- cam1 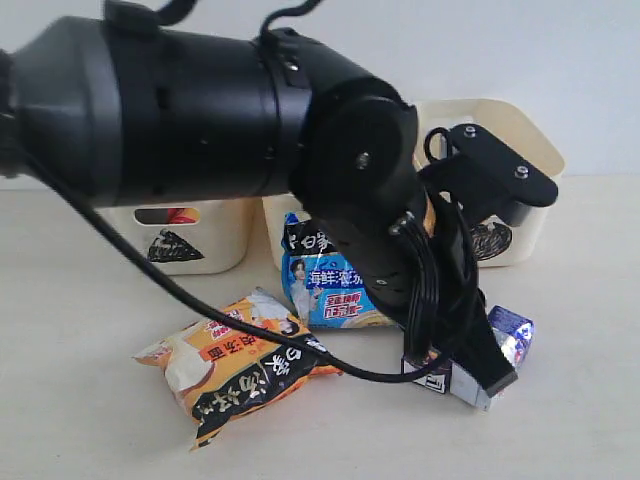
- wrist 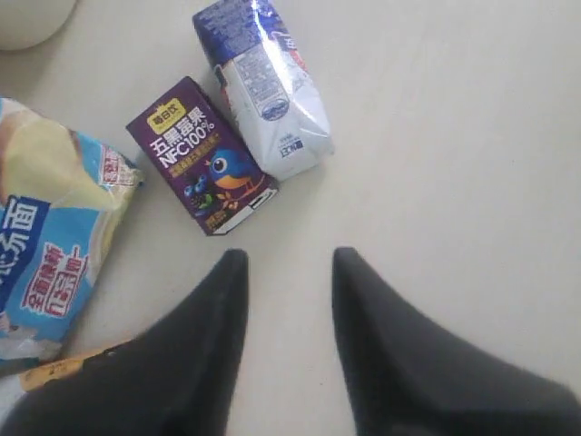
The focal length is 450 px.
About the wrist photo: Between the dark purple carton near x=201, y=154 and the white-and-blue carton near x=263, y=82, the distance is 6 cm.
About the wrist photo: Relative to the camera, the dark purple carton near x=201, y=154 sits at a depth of 26 cm.
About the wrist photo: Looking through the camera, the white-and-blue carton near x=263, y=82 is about 24 cm away.
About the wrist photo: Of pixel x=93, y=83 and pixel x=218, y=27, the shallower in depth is pixel x=218, y=27.
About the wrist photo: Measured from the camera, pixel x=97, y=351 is 28 cm away.
